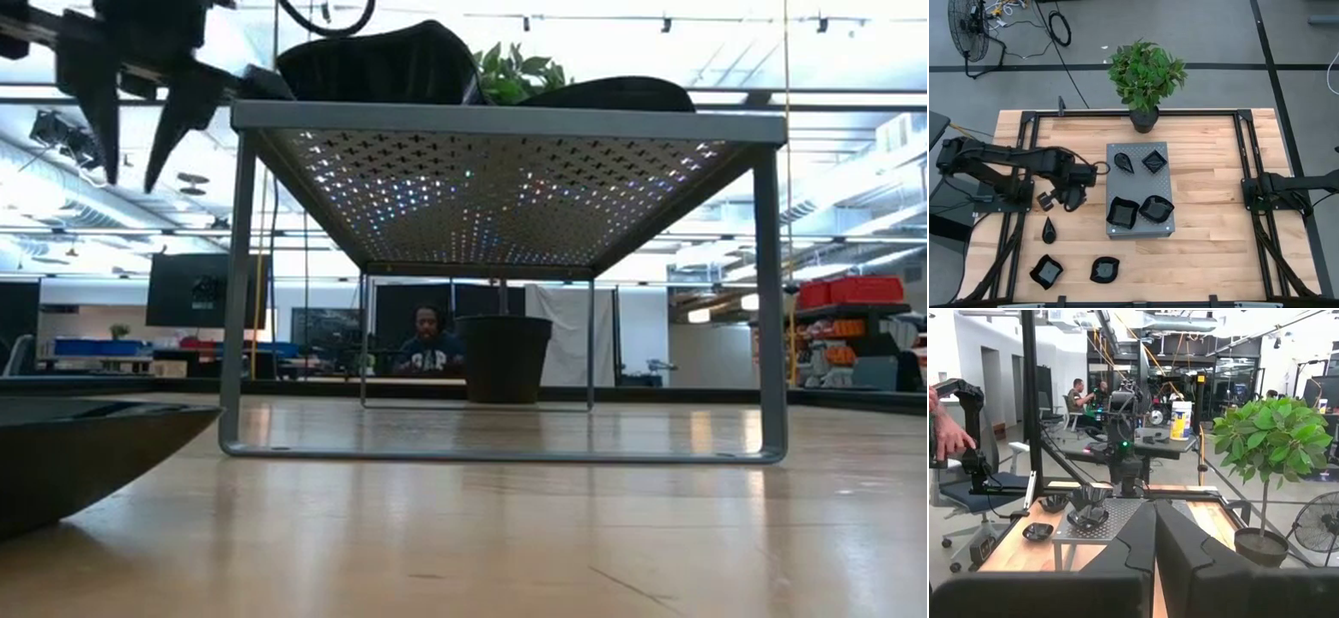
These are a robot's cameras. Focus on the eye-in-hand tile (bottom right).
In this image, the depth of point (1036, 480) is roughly 41 inches.
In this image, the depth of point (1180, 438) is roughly 62 inches.
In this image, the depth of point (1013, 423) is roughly 241 inches.
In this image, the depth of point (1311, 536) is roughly 82 inches.
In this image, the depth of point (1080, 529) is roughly 23 inches.
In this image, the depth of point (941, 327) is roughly 180 inches.
